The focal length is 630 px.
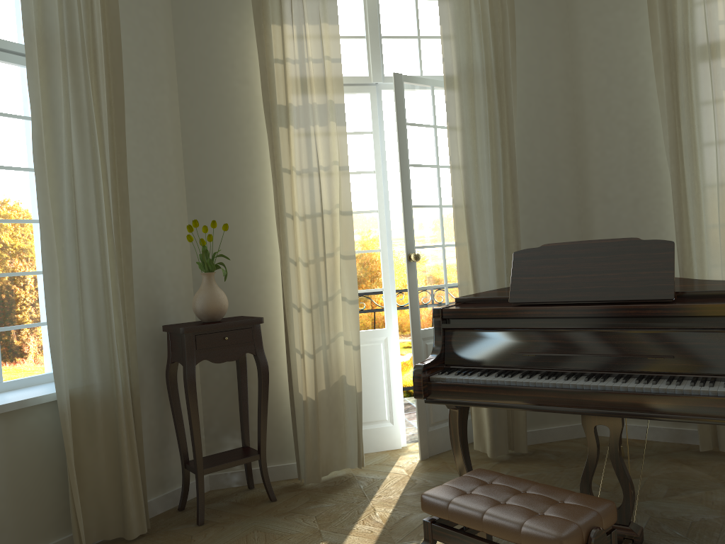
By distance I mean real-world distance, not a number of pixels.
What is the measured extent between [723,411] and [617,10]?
320 centimetres

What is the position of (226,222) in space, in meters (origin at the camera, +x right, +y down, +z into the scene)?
(-0.89, -0.32, 4.11)

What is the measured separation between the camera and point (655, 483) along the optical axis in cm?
366

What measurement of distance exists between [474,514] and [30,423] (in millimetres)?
2282

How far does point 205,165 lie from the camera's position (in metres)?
4.08

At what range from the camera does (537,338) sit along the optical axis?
2.88 metres

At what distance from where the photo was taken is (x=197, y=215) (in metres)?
4.07

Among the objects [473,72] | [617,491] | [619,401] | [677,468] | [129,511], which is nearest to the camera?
[619,401]

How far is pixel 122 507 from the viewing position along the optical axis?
336 centimetres

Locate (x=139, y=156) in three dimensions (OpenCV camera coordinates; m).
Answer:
(-1.34, -0.69, 3.76)

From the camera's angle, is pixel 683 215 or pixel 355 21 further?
pixel 355 21

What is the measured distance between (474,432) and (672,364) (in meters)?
1.92

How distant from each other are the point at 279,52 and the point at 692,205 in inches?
112

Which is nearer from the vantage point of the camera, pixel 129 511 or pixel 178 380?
pixel 129 511

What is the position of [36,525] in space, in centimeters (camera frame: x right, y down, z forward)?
(-163, 127, 314)

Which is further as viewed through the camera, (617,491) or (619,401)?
(617,491)

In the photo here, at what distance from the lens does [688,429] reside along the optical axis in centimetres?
431

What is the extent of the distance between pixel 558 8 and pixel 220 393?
11.9 feet

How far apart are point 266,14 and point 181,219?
1.42 metres

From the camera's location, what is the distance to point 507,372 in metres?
2.89

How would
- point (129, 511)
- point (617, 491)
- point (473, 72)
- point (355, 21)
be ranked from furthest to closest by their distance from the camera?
point (355, 21)
point (473, 72)
point (617, 491)
point (129, 511)

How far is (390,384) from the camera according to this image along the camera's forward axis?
4651 mm

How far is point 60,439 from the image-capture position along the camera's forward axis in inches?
129
